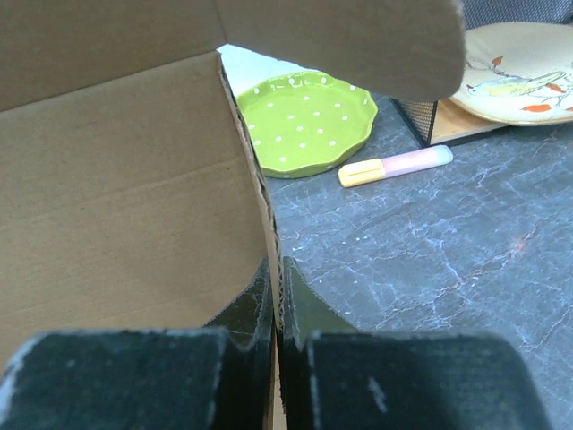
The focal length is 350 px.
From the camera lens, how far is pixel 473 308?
27.1 cm

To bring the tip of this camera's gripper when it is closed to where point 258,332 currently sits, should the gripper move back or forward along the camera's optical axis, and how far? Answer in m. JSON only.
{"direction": "back", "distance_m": 0.075}

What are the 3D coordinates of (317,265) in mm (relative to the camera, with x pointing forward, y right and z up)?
(319, 30, -45)

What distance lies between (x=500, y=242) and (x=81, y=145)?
31.9cm

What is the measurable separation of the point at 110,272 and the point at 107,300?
1.4 cm

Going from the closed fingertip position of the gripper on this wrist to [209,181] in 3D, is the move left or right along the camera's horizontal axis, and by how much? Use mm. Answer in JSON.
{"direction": "left", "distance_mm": 28}

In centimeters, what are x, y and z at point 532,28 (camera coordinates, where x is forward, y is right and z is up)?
(44.2, 31.5, 23.9)

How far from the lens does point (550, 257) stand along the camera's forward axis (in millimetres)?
286

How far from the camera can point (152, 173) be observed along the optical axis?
0.134 meters

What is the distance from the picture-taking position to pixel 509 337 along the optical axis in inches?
10.00

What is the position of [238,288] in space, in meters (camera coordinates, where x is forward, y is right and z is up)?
(0.155, -0.020, -0.032)

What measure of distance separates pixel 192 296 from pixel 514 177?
0.334m

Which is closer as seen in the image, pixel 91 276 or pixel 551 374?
pixel 91 276

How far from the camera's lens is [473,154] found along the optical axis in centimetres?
36.9

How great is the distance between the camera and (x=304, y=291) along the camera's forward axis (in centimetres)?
10.4

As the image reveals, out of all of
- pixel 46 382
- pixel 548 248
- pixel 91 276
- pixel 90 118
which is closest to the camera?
pixel 46 382

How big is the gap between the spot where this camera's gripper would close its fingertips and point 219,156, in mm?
51

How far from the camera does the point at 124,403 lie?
0.098 feet

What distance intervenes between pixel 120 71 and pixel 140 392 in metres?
0.115

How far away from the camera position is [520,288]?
275mm

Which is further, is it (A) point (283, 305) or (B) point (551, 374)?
(B) point (551, 374)

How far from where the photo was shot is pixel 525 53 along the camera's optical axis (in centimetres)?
42.0

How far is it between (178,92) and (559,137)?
40.8 centimetres

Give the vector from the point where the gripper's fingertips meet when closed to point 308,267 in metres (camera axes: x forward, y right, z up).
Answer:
(0.170, 0.023, -0.026)

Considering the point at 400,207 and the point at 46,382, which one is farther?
the point at 400,207

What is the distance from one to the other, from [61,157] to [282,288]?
9.6 centimetres

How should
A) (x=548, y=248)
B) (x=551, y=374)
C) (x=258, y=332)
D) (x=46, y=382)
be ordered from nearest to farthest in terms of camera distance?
(x=46, y=382) < (x=258, y=332) < (x=551, y=374) < (x=548, y=248)
